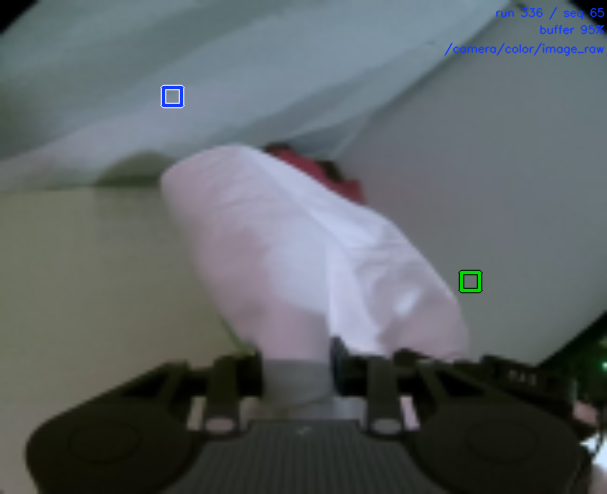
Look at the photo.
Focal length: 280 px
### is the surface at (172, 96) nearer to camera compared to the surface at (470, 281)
Yep.

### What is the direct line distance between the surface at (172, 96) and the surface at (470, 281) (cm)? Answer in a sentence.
I'd say 62.1 cm.

